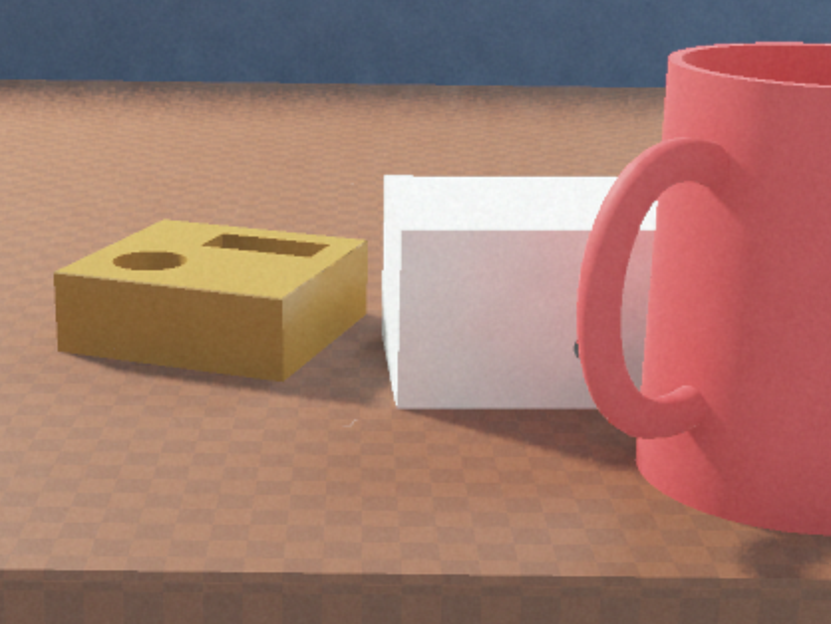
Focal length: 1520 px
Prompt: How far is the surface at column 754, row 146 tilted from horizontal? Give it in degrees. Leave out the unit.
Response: 90

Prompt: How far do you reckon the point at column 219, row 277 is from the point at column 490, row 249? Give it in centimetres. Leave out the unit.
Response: 9.1

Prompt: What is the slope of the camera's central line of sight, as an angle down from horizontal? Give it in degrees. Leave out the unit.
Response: 17

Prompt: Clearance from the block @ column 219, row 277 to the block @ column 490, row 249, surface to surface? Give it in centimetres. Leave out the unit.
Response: 1.2

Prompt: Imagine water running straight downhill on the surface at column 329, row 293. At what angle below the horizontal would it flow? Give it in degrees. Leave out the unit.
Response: 90

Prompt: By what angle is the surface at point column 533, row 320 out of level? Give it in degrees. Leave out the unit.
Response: 90

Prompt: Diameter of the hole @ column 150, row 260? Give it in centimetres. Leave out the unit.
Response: 2.4

